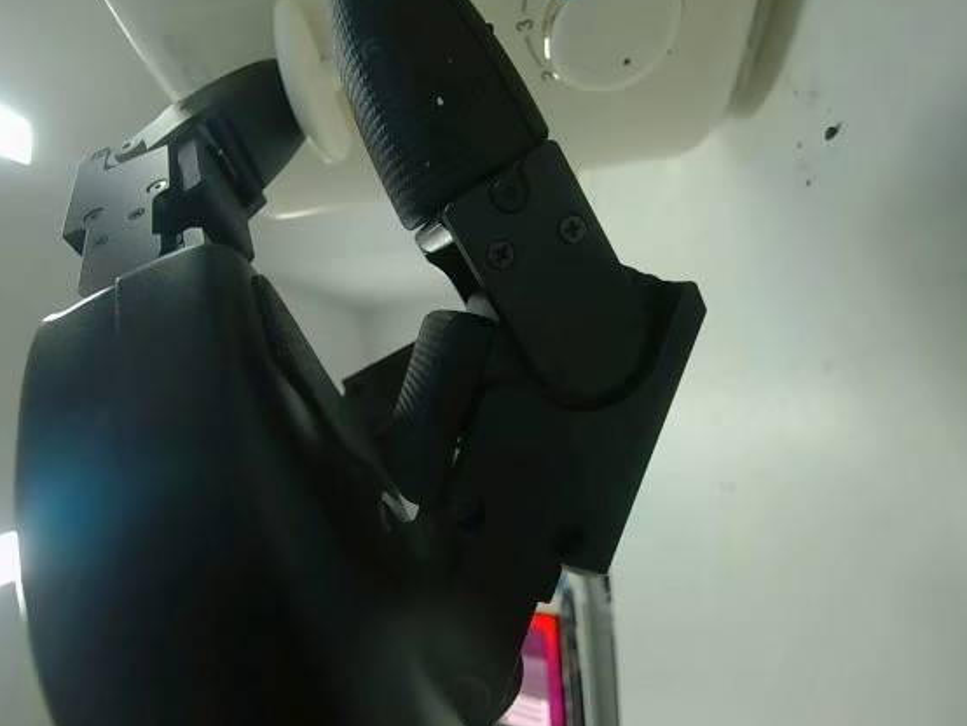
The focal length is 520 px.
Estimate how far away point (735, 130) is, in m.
0.17
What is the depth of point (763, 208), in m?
0.15
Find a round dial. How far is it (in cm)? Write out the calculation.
Pixel: (620, 28)
Opposite edges: (543, 35), (676, 35)
Span in the image = 676 - 543 = 133 px
Physical span: about 2.9 cm
Depth = focal length * physical span / span in the image = 520 * 2.9 / 133 = 11.3 cm
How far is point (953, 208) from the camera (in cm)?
8.2
